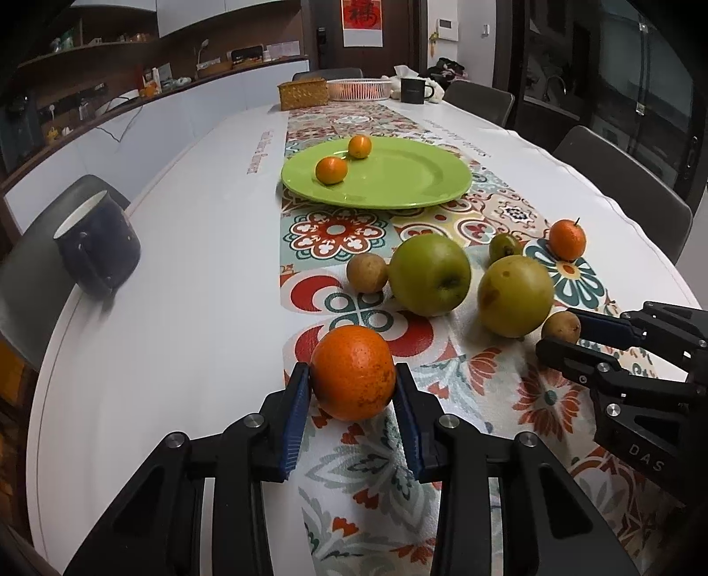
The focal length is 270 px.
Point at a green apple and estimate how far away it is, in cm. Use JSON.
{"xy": [429, 269], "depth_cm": 13.6}
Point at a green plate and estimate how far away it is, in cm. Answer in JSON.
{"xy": [404, 173], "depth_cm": 29.6}
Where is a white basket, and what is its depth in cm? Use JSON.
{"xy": [357, 88], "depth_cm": 72.0}
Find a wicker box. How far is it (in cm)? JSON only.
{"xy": [305, 92], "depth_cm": 67.7}
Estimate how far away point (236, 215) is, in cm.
26.2
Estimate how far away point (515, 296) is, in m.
0.12
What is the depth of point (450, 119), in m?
0.56
